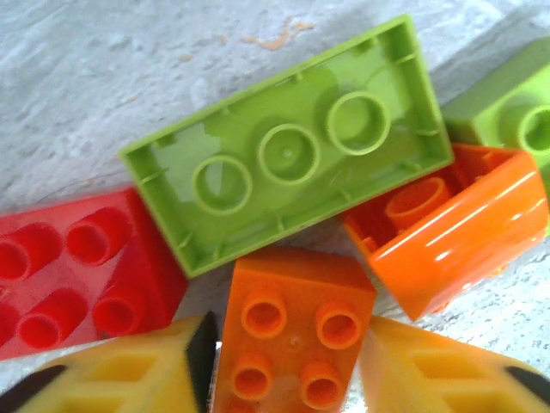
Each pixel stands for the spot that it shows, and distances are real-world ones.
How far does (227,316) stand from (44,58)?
72 millimetres

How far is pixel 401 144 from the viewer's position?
0.234 feet

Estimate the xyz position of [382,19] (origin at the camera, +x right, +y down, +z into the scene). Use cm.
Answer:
(2.4, -4.3, 7.7)

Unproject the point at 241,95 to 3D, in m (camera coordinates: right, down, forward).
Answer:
(-0.008, -0.023, 0.069)

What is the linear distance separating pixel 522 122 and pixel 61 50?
3.87 inches

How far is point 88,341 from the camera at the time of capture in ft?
0.246

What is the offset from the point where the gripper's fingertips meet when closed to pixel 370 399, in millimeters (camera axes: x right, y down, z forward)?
(19, 8, -18)

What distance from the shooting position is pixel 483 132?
0.215 ft

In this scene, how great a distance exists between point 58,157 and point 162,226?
0.035 meters

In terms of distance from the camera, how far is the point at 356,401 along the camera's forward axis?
4.09 inches

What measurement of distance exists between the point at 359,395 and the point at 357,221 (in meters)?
0.059

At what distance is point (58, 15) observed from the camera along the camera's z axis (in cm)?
7.4

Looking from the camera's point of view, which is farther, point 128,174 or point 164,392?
point 128,174

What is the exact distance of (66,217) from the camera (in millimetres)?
72

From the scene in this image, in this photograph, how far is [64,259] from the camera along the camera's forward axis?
0.073 meters

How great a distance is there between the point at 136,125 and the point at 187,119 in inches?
0.76

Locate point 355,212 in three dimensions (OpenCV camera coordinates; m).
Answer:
(0.019, 0.001, 0.083)

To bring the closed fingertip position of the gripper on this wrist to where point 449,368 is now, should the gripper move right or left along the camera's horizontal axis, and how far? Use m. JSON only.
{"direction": "right", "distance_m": 0.033}

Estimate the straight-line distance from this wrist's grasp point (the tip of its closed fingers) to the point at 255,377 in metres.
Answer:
0.019

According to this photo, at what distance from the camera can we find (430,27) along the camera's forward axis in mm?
77

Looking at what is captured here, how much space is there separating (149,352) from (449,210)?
65 millimetres

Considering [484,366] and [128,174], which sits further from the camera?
[128,174]

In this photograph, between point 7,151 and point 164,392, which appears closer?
point 164,392

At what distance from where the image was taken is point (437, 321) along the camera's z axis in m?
0.097
